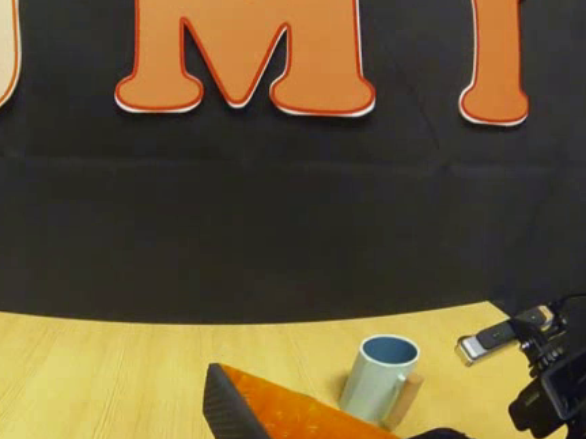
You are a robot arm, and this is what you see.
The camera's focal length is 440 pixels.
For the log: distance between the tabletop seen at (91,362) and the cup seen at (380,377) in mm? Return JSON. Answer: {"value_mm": 377}
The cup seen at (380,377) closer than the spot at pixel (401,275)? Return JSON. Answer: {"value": true}
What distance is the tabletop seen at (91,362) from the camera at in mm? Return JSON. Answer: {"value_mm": 523}
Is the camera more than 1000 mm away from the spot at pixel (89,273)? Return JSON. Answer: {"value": false}
